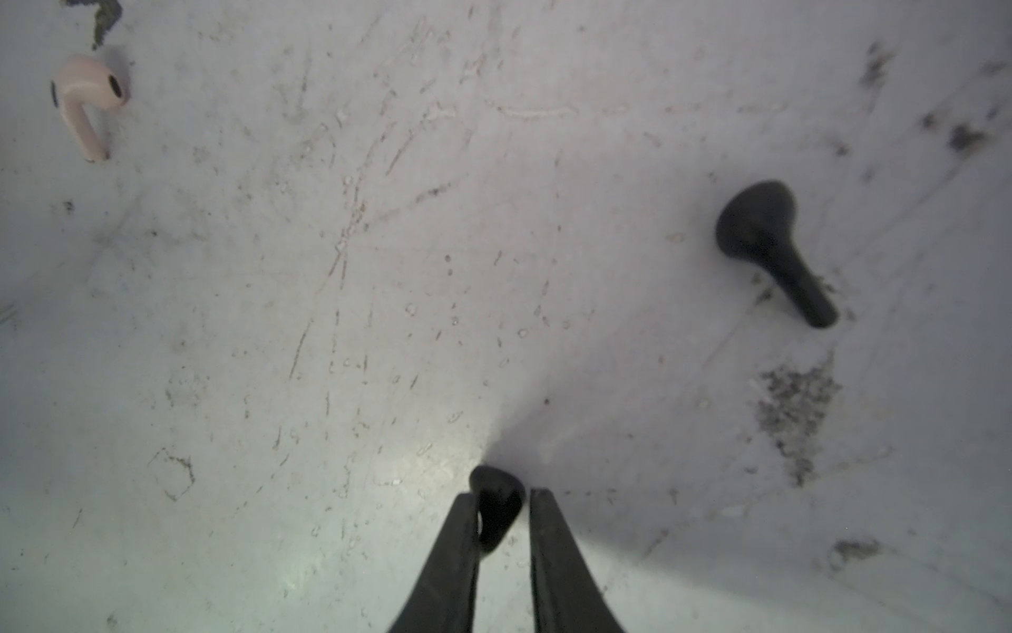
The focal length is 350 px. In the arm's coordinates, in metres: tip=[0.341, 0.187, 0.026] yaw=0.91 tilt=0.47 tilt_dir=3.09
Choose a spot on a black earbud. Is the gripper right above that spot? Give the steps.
Black earbud: at (757, 216)
Going straight down, the gripper lands at: (504, 506)
Error right in the picture ≈ 0.055 m
Error up in the picture ≈ 0.069 m
Picture right, in the arm's axes = (cos(yaw), sin(yaw)) = (cos(0.91), sin(0.91)) = (0.614, 0.790)
Picture up, in the arm's axes = (-sin(yaw), cos(yaw)) = (-0.790, 0.614)
Move = error right * picture right + error up * picture up = 0.055 * (0.614, 0.790) + 0.069 * (-0.790, 0.614) = (-0.021, 0.086) m
New position = tip + move = (0.341, 0.187) + (-0.021, 0.086) = (0.320, 0.273) m
Length of the move = sqrt((-0.021)^2 + 0.086^2) = 0.089 m
Lined up (within 0.02 m)? 0.089 >= 0.02, so no
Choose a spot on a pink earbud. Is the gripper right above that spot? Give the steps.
Pink earbud: at (86, 82)
Going straight down, the gripper lands at: (504, 506)
Error right in the picture ≈ -0.145 m
Error up in the picture ≈ 0.119 m
Picture right, in the arm's axes = (cos(yaw), sin(yaw)) = (cos(0.91), sin(0.91)) = (0.614, 0.790)
Picture up, in the arm's axes = (-sin(yaw), cos(yaw)) = (-0.790, 0.614)
Move = error right * picture right + error up * picture up = -0.145 * (0.614, 0.790) + 0.119 * (-0.790, 0.614) = (-0.183, -0.041) m
New position = tip + move = (0.341, 0.187) + (-0.183, -0.041) = (0.158, 0.146) m
Length of the move = sqrt((-0.183)^2 + (-0.041)^2) = 0.188 m
Lined up (within 0.02 m)? 0.188 >= 0.02, so no
